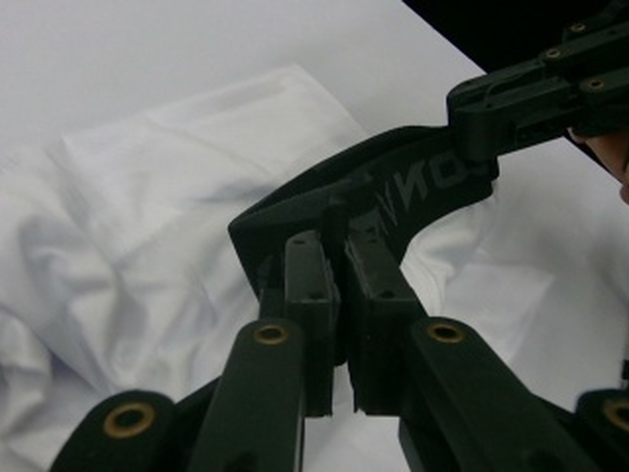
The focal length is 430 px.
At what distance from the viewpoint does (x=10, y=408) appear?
0.116 meters

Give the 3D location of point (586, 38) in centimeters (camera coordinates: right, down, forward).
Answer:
(10.9, -7.9, 17.4)

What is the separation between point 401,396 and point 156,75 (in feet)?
0.687

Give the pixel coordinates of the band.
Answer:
[372, 197]

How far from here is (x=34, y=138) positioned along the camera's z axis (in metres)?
0.171

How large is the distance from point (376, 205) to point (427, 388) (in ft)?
0.272

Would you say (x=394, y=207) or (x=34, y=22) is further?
(x=34, y=22)

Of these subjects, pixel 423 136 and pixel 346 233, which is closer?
pixel 346 233

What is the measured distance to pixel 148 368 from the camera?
145mm

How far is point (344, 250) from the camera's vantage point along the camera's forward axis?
0.321ft

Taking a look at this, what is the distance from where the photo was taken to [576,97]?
15.2 centimetres

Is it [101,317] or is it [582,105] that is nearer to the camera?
[101,317]

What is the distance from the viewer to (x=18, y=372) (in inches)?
4.45

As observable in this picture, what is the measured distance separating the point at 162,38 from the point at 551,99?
20.3 cm

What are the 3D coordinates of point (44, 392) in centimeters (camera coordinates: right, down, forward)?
(-7.8, 4.5, 11.8)

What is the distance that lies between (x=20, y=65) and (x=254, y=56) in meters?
0.132

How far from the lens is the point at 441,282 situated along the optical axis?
0.736ft

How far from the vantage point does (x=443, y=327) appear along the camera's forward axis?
0.071 m
